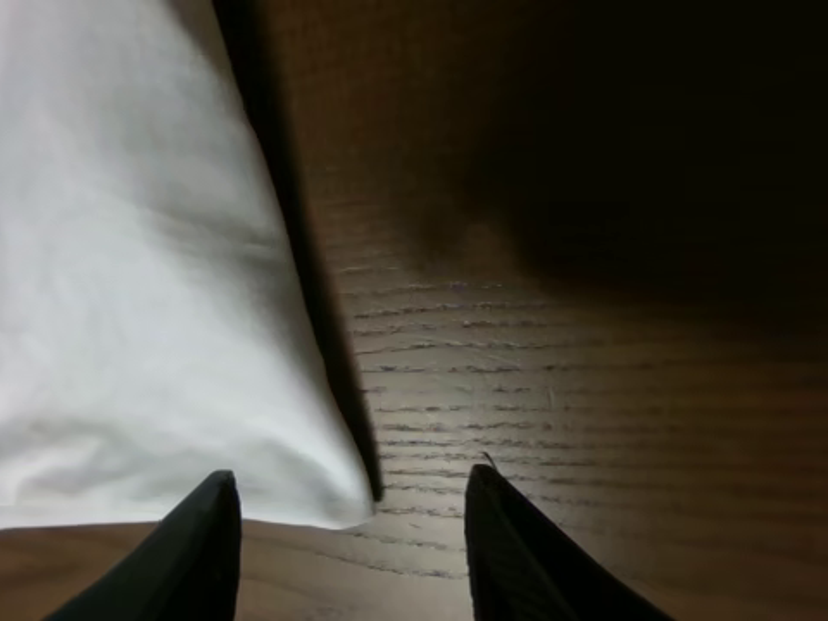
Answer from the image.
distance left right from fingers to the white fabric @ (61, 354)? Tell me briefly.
Roughly 93 millimeters left for the white fabric.
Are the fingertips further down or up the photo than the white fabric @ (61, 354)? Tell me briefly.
In the photo, the fingertips appear further down.
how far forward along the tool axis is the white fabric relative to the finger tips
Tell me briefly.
85 millimeters forward.
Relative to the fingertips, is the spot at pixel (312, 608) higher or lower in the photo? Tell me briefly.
In the photo, the spot at pixel (312, 608) appears lower than the fingertips.
